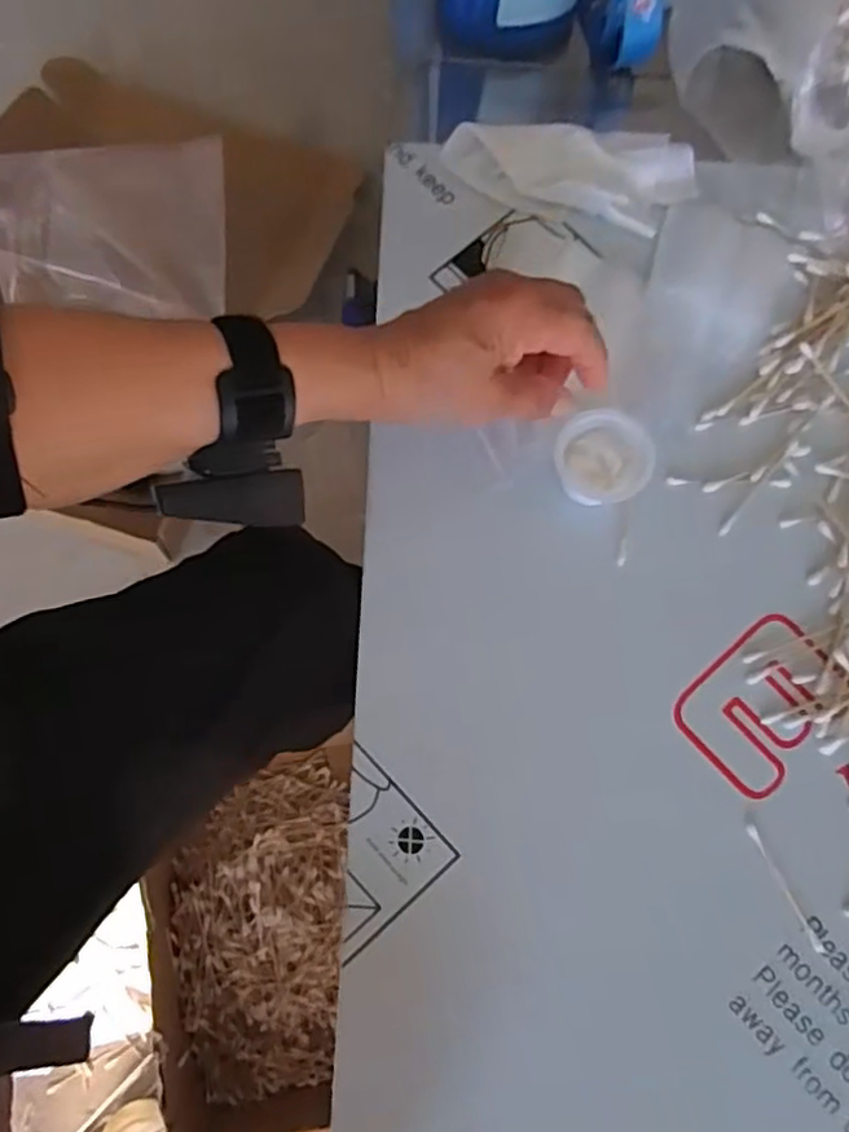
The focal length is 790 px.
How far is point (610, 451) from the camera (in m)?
0.435
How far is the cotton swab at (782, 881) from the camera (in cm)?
41.8
